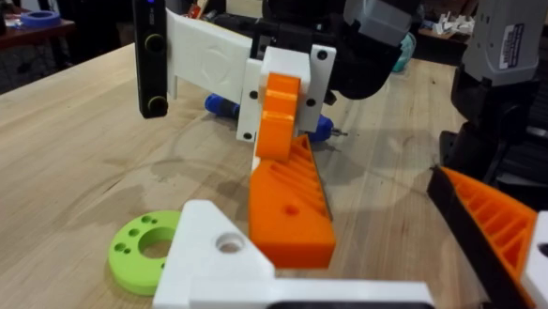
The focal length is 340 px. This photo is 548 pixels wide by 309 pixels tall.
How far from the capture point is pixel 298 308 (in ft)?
0.253

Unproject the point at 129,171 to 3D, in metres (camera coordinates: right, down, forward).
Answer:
(-0.183, 0.021, 0.432)

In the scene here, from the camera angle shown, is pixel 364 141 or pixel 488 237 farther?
pixel 364 141

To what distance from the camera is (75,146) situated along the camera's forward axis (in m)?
0.466

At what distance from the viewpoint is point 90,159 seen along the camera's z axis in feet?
1.468

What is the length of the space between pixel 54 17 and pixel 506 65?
1663 mm

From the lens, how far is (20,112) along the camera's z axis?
20.73 inches

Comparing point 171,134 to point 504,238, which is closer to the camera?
point 504,238

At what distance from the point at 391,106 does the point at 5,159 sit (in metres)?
0.614

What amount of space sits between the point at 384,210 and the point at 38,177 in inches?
16.45

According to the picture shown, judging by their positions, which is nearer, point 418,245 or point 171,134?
point 418,245

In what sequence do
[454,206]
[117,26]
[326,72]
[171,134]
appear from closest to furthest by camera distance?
[454,206] → [326,72] → [171,134] → [117,26]

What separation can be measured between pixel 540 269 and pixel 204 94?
58.9 cm

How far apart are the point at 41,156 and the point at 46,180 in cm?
5.5

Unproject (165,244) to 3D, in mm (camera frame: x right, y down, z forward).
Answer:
(-109, 90, 341)

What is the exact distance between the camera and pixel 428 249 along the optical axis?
1.202ft

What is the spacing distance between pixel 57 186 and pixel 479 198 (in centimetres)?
42.6

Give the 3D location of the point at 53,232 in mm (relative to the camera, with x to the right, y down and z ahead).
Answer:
(-224, 79, 344)

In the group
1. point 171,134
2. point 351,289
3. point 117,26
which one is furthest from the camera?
point 117,26

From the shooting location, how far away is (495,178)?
47.4 cm

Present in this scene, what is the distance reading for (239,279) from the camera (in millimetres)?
91

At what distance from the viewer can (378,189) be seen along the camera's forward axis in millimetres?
445

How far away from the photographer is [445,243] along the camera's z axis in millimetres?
376
